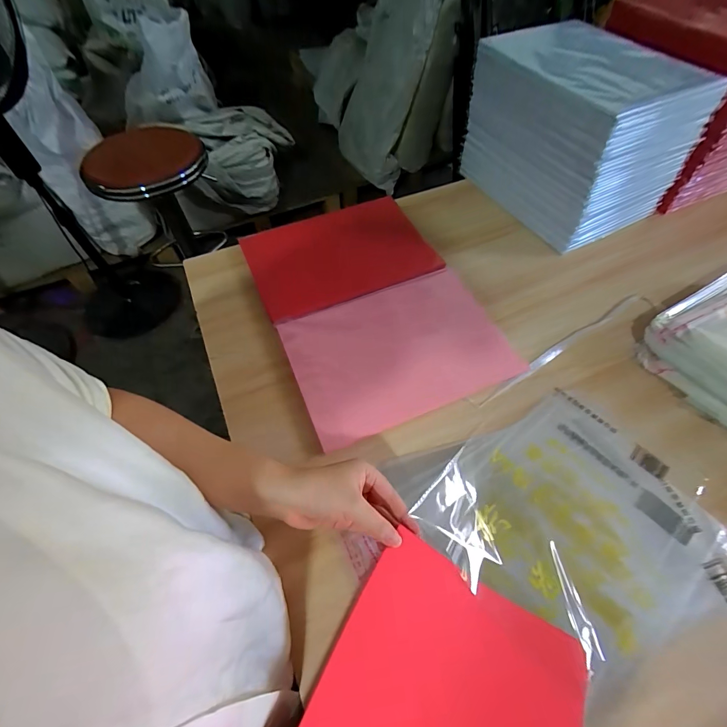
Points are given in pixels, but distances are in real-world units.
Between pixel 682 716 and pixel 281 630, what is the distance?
0.356m

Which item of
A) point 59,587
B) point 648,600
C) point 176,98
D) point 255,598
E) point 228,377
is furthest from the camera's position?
point 176,98

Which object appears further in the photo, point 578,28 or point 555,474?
point 578,28

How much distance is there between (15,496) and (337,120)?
238.3 centimetres

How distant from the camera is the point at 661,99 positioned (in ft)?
1.581

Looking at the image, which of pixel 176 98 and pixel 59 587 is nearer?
pixel 59 587

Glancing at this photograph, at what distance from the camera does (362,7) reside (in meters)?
1.912

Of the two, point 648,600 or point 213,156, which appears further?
point 213,156

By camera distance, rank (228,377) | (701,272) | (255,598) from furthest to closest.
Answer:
(701,272) > (228,377) > (255,598)

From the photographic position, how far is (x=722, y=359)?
44.6cm

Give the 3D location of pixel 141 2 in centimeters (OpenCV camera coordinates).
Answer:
(-110.7, -180.2, 192.4)

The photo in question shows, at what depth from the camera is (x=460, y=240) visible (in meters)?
0.683

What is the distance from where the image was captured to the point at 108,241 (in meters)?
1.679

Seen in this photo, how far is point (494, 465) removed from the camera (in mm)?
428

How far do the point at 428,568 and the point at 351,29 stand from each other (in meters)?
2.704

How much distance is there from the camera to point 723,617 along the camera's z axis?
0.341m

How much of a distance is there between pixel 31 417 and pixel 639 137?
73.4 centimetres

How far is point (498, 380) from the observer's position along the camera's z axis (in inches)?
19.63

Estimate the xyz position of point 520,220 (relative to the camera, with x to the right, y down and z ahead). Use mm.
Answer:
(290, -261, 675)

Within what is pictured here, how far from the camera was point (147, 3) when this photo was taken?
1880mm

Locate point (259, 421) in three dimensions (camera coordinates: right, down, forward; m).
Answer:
(-0.133, 0.076, 0.479)

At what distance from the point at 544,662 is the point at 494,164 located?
2.500 ft

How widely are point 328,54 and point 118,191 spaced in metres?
1.729
